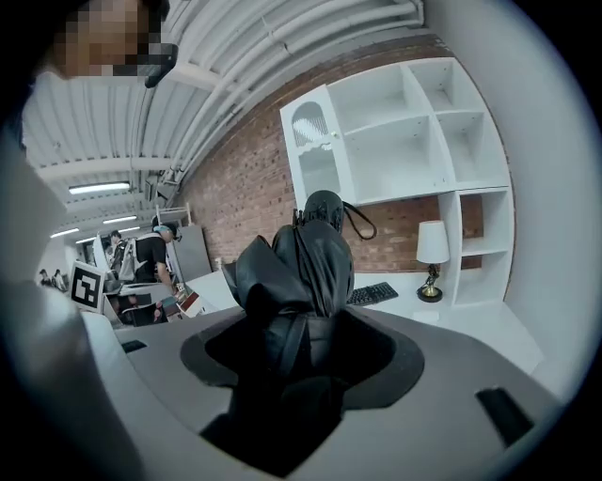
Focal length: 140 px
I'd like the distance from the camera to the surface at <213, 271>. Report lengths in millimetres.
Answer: Approximately 2189 mm.
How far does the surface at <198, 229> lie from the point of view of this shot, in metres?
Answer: Maybe 2.016 m.
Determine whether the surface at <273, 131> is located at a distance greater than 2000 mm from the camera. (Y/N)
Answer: N.
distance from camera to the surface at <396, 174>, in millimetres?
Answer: Looks like 644 mm.
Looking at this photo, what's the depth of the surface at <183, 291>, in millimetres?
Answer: I'd estimate 1531 mm.
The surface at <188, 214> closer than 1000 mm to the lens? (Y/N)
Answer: N.
